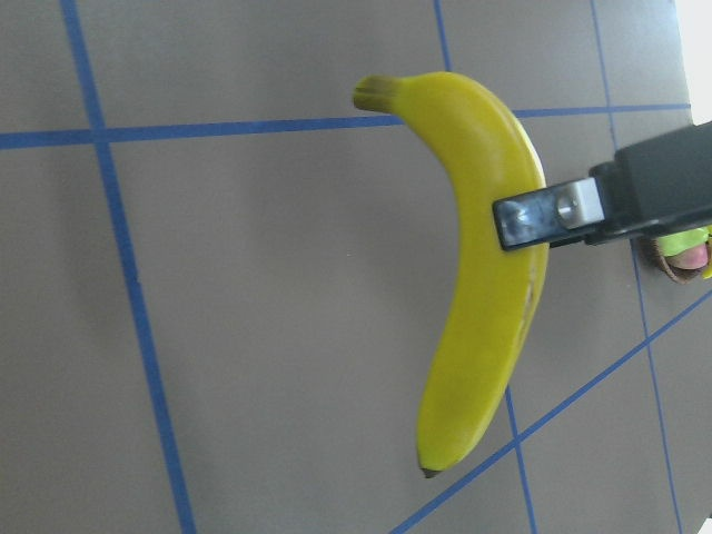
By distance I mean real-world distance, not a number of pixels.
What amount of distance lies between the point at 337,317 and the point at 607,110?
63.4cm

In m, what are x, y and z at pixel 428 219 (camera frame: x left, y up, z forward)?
(-0.079, 0.054, 0.559)

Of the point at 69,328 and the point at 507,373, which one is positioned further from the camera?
the point at 69,328

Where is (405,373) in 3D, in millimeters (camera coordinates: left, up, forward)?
(-50, -105, 521)

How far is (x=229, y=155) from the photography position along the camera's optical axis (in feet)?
1.371

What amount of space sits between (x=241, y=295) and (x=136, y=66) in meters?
0.187

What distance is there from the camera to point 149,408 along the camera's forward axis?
1.198 ft

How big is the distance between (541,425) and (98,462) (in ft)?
1.716

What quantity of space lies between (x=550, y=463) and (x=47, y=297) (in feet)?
1.991

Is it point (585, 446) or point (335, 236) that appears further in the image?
point (585, 446)

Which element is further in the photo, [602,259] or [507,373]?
[602,259]

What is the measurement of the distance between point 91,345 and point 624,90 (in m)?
0.904

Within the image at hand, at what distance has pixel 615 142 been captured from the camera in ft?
2.769

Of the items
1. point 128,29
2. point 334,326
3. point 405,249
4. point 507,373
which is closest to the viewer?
point 507,373

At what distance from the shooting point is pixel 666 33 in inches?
40.01

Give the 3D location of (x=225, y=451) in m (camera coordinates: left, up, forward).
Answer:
(0.101, -0.140, 0.398)

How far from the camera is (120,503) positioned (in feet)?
1.144

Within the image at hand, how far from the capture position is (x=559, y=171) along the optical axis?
28.81 inches

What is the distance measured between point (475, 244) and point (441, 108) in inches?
2.57

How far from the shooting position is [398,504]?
1.649 ft

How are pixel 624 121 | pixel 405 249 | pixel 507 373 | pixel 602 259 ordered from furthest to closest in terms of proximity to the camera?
pixel 624 121, pixel 602 259, pixel 405 249, pixel 507 373

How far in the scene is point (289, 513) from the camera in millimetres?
428

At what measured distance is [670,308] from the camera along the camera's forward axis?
938 mm
